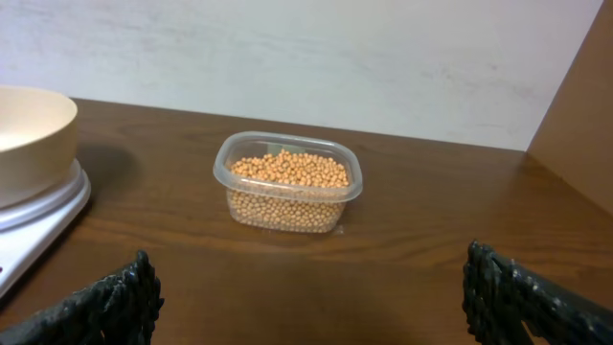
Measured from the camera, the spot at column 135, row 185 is 38 cm away.
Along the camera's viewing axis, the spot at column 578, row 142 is 57 cm out.
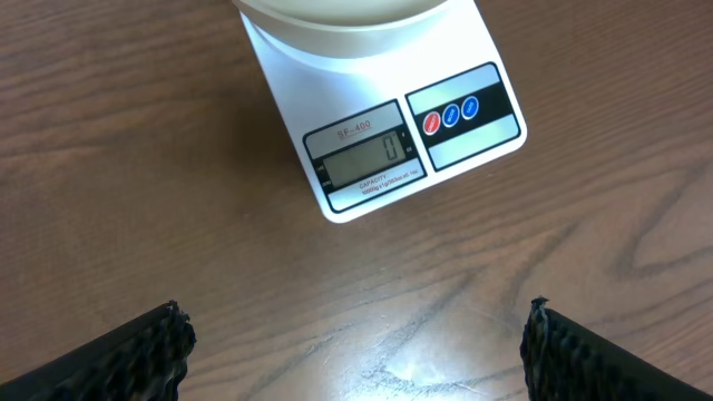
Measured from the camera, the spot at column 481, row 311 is 25 cm away.
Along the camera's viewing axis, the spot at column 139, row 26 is 25 cm out.
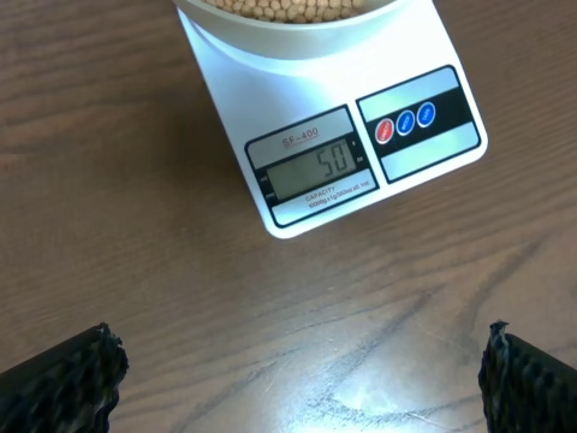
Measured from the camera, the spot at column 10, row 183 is 25 cm away.
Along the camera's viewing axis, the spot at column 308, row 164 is 23 cm out.
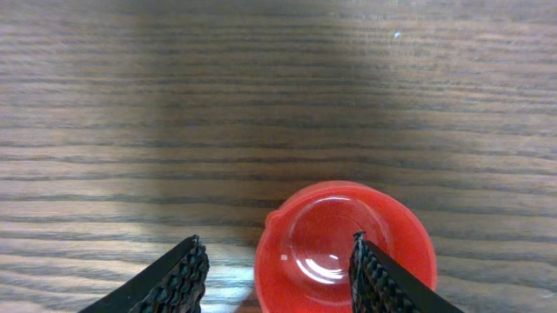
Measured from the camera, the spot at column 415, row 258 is 11 cm away.
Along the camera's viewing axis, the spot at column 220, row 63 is 13 cm out.
